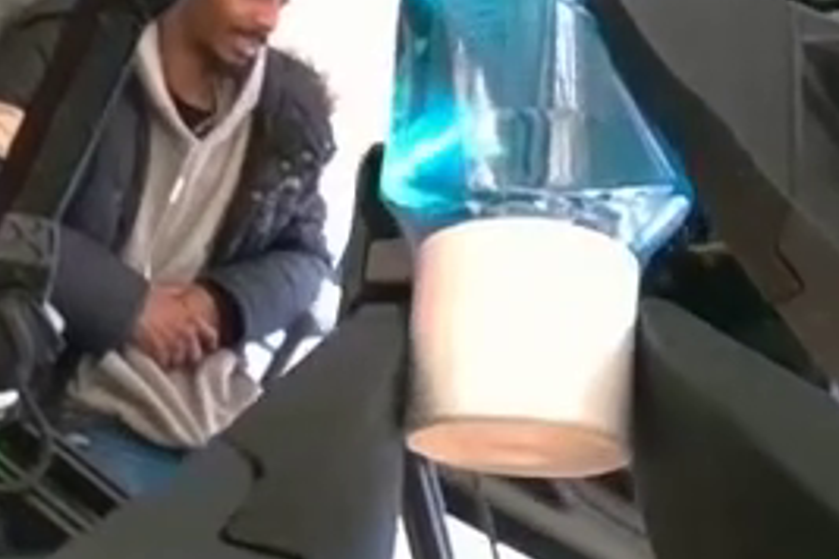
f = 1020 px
> Jaw opening for the white cap at (523, 315)?
0.020 meters
> Guess how far the white cap at (523, 315) is from the lens.
(A) 0.091 meters
(B) 0.143 meters
A
